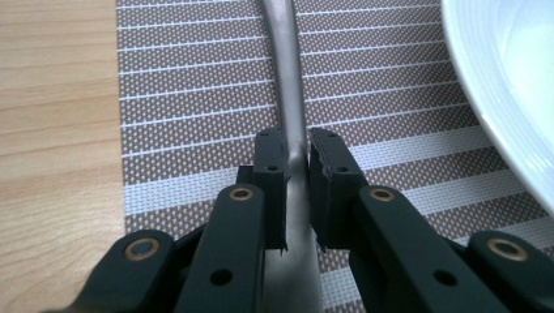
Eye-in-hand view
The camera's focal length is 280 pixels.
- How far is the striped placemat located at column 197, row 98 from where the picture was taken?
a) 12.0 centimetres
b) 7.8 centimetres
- a) 12.0 centimetres
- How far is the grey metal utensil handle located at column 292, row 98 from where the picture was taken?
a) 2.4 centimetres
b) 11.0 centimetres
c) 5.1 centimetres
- b) 11.0 centimetres
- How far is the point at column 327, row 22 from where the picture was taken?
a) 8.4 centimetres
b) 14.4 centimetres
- b) 14.4 centimetres
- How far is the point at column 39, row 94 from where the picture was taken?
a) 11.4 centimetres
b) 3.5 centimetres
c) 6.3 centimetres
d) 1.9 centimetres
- a) 11.4 centimetres
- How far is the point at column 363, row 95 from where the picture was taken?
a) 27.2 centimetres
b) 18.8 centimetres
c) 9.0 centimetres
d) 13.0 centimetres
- d) 13.0 centimetres
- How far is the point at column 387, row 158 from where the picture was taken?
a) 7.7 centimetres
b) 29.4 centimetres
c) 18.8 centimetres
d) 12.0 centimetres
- d) 12.0 centimetres
